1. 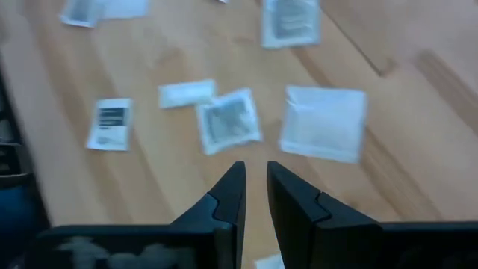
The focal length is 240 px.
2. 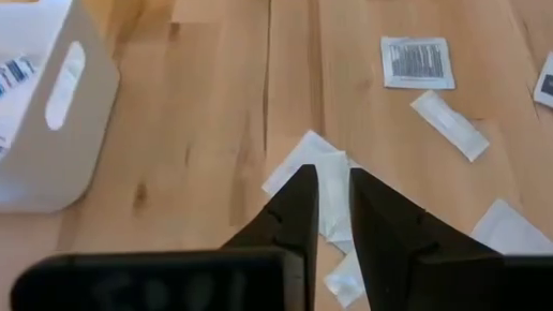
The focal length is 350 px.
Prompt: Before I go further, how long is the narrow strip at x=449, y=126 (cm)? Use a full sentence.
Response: Measured along its longest side, the narrow strip at x=449, y=126 is about 6.0cm.

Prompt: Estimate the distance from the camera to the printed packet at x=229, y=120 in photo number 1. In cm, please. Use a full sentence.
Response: The depth of the printed packet at x=229, y=120 in photo number 1 is 23.0cm.

